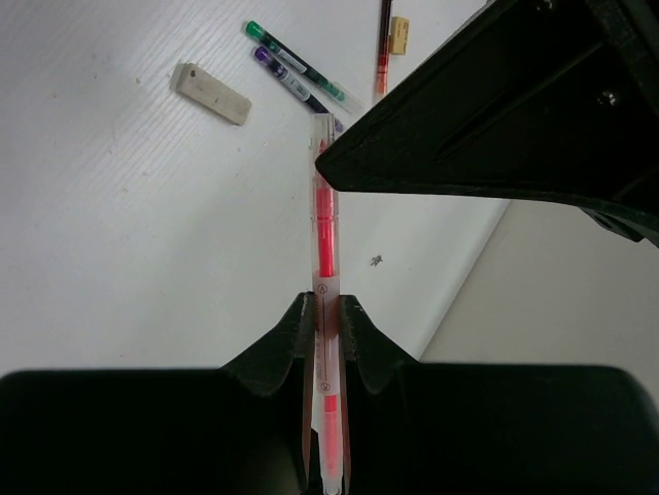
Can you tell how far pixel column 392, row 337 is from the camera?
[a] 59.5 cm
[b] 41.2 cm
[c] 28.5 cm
a
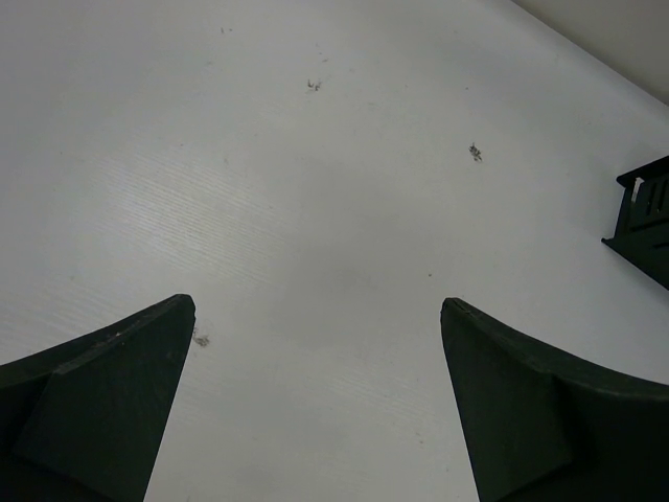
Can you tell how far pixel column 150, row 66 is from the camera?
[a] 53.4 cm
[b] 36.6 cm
b
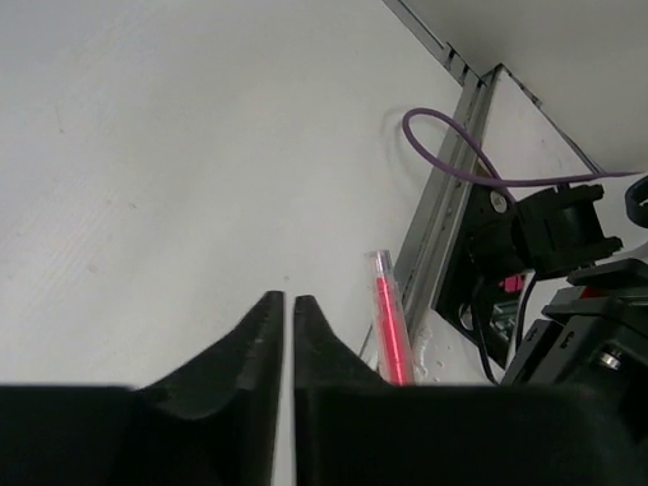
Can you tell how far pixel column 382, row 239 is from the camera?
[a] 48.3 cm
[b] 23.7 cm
a
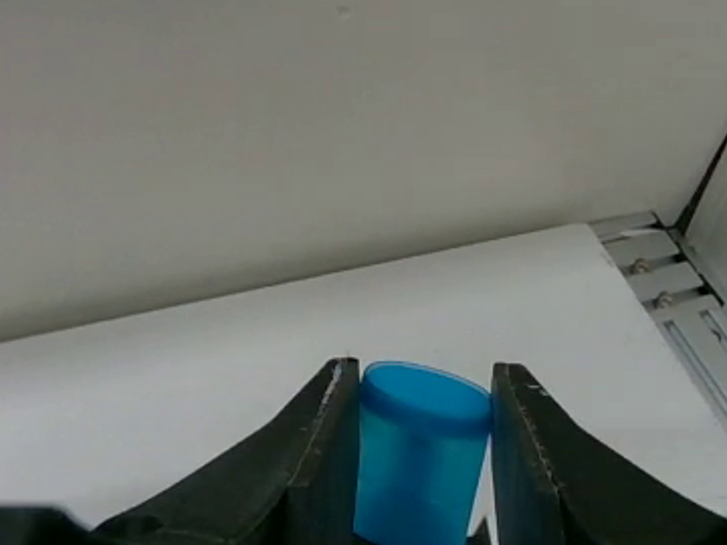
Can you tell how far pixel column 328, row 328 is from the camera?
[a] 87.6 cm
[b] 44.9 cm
b
